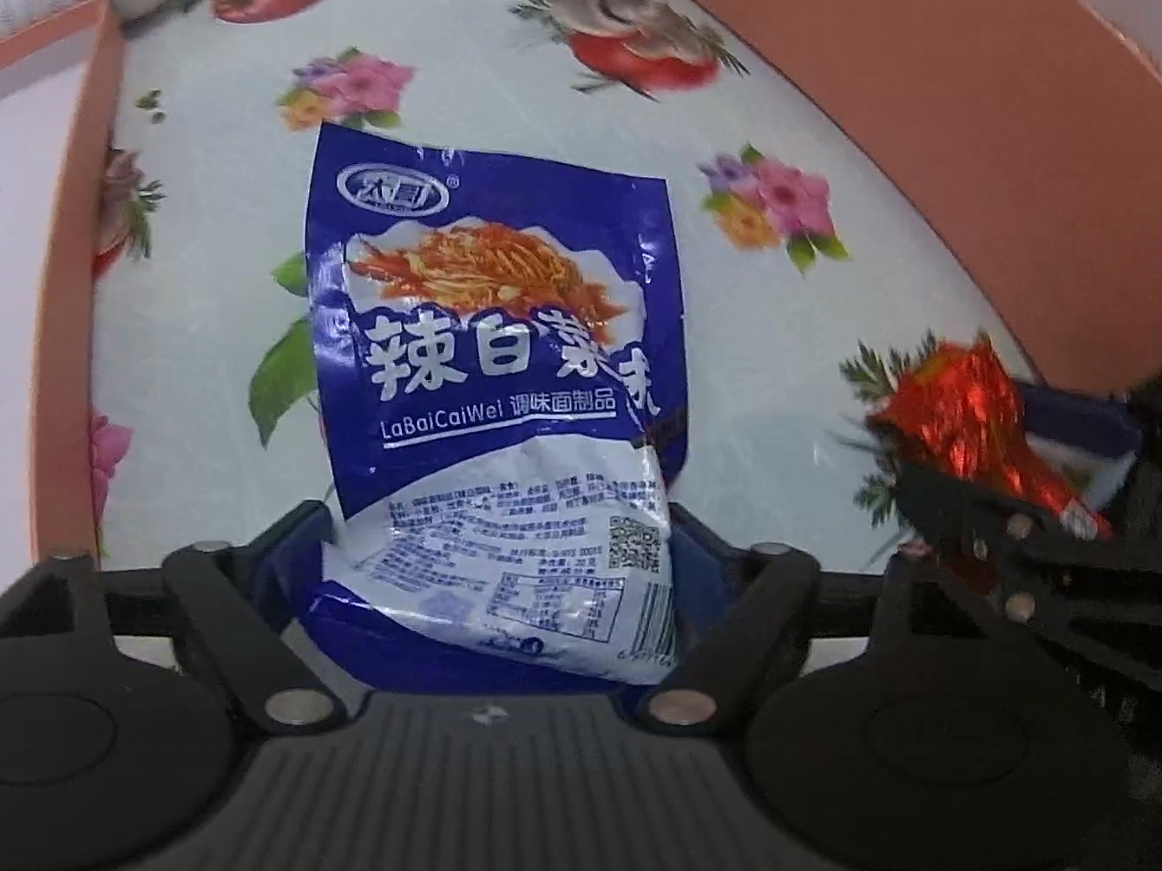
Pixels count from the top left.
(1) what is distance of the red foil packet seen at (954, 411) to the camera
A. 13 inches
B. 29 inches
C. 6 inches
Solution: C.
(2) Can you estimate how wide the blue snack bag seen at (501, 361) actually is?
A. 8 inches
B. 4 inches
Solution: B.
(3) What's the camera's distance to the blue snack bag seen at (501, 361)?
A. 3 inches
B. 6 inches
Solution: B.
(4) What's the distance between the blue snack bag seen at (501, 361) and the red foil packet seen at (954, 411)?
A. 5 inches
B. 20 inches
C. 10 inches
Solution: A.
